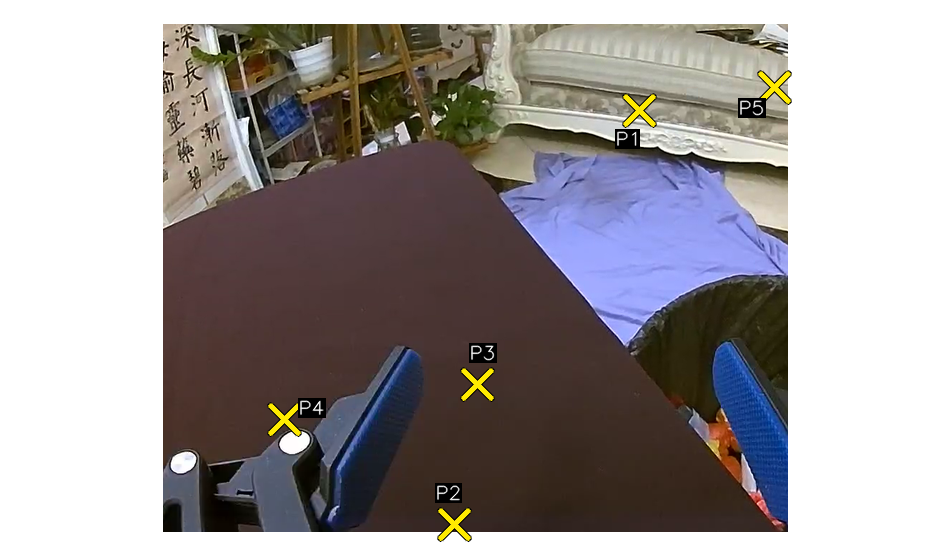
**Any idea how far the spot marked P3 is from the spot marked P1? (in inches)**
60.5 inches

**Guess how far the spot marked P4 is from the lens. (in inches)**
8.5 inches

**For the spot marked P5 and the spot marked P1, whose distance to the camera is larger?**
the spot marked P1

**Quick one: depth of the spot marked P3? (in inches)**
8.7 inches

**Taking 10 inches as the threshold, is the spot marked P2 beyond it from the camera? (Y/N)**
N

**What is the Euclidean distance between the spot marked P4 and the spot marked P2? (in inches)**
4.3 inches

